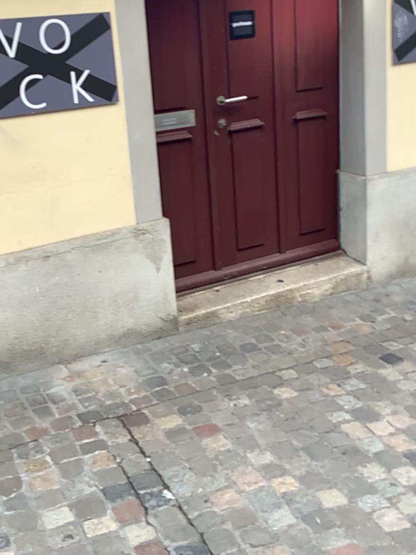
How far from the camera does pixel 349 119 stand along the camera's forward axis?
12.9ft

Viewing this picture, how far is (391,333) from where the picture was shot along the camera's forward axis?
11.9 ft

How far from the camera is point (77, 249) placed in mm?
3294

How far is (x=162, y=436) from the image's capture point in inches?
111

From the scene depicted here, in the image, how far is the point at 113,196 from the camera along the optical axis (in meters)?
3.33

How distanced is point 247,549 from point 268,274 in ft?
6.66

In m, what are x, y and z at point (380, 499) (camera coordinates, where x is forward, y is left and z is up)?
(2.45, -0.54, -0.70)

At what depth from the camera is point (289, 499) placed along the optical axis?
2455 mm

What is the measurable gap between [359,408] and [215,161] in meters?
1.48

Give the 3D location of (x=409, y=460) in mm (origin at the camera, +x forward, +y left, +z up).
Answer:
(2653, -689, -624)

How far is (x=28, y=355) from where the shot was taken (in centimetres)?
331

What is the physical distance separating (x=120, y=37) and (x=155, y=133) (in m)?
0.56

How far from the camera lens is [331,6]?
150 inches

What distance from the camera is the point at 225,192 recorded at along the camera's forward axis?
3903 mm

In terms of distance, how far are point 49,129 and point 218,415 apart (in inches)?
53.3

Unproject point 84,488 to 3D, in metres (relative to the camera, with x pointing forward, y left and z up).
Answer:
(2.52, 0.40, -0.69)

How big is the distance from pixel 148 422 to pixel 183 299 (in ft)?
3.47
